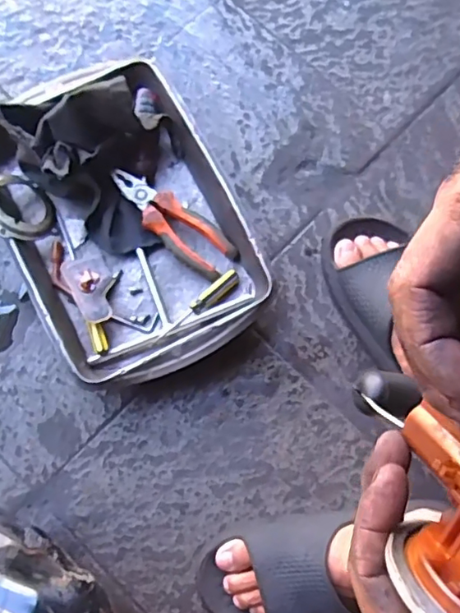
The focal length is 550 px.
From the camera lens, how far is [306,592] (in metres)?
0.503

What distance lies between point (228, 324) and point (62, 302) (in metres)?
0.195

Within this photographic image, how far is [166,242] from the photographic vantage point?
25.14 inches

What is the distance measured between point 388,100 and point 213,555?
0.572 meters

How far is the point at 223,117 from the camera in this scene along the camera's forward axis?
0.695m

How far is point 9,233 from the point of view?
0.606 metres

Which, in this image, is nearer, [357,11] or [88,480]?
[88,480]

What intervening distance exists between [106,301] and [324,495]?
0.320 metres

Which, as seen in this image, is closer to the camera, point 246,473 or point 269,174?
point 246,473

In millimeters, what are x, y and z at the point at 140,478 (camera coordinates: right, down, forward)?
(-97, 188, 586)

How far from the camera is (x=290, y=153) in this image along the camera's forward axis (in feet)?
2.259

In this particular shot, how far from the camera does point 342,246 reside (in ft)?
2.046

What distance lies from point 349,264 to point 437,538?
1.403 ft

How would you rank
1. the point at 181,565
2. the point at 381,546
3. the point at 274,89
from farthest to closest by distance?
the point at 274,89, the point at 181,565, the point at 381,546

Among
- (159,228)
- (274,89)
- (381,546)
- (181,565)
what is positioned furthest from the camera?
(274,89)

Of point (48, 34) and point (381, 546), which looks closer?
point (381, 546)

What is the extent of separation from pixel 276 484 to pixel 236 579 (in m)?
0.105

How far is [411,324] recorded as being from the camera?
187 mm

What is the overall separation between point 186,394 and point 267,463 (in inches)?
4.59

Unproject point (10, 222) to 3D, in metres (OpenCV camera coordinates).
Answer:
(-0.240, -0.090, 0.607)

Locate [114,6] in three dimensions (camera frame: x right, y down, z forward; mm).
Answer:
(-149, -386, 741)

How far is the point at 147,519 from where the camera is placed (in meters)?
0.574

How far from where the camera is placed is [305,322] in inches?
24.90
